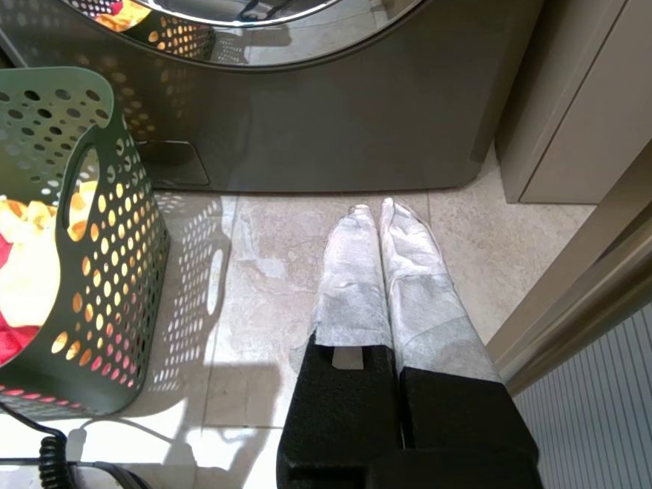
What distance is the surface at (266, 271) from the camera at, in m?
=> 0.783 metres
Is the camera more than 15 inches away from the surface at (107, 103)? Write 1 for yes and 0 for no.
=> 1
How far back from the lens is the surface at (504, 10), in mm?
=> 520 millimetres
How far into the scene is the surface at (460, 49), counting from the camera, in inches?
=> 22.2 inches
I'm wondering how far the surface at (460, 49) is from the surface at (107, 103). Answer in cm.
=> 44.1 centimetres
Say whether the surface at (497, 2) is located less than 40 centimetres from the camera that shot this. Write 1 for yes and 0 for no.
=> 0
